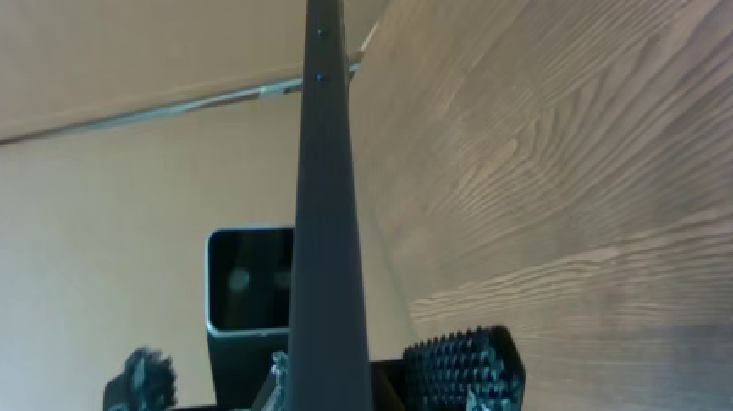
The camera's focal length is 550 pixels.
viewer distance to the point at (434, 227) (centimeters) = 76.2
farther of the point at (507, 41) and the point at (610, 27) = point at (507, 41)
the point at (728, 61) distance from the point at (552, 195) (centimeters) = 20.1
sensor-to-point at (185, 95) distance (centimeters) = 89.7
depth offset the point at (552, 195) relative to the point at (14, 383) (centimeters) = -29.9
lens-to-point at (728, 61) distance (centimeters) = 32.4
